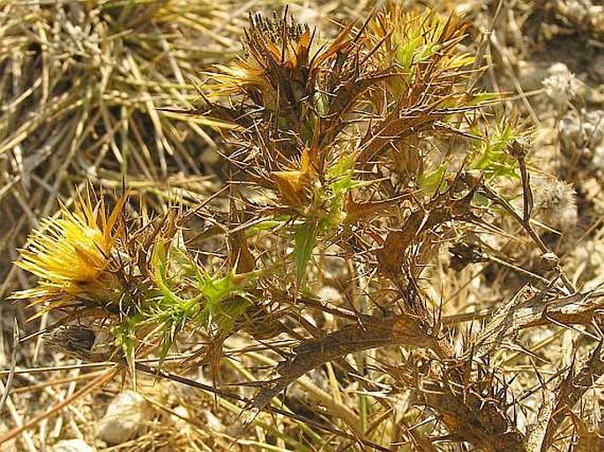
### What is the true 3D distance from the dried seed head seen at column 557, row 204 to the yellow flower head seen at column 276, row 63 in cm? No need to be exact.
approximately 17 centimetres

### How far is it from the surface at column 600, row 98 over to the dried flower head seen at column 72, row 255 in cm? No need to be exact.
approximately 35 centimetres

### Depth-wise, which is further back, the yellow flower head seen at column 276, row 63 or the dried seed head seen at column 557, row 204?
the dried seed head

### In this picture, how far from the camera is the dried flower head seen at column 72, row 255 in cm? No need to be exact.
approximately 32 centimetres

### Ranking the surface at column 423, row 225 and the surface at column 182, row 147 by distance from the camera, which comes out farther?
the surface at column 182, row 147

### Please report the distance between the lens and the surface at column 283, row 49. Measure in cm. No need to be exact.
approximately 33 centimetres

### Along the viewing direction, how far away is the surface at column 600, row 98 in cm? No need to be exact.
approximately 61 centimetres

